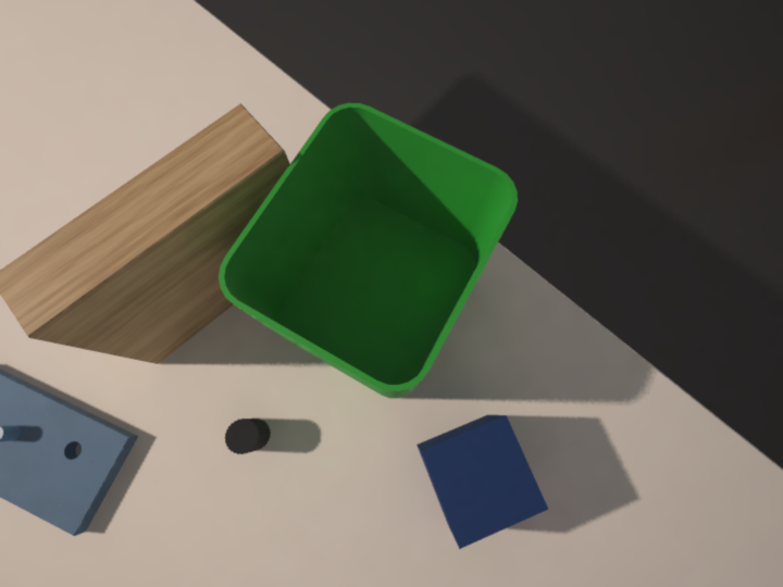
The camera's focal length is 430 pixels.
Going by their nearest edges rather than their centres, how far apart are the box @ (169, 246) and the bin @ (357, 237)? ~4 mm
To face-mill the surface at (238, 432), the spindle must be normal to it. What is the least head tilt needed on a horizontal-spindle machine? ~90°
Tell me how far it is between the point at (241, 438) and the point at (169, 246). ~143 mm
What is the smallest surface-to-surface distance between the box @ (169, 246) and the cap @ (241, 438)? ~82 mm
